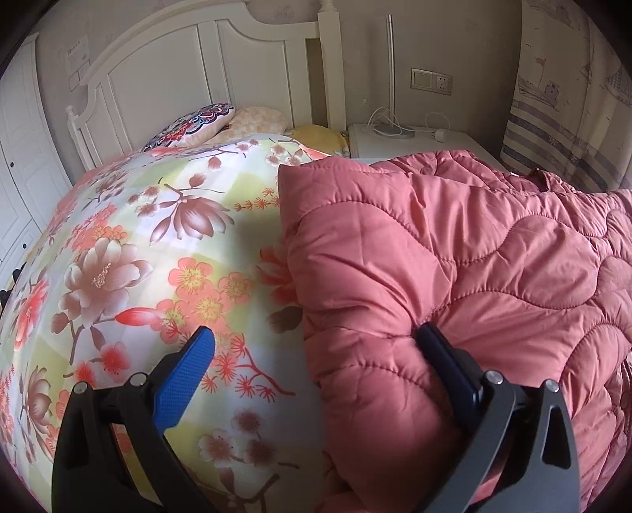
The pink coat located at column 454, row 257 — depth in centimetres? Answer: Around 11 cm.
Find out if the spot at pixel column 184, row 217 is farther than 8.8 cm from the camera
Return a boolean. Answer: True
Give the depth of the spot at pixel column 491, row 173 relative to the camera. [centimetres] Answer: Around 18 cm.
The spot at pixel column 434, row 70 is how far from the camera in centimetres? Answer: Around 62 cm.
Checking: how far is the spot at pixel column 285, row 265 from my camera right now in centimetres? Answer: Around 18 cm.
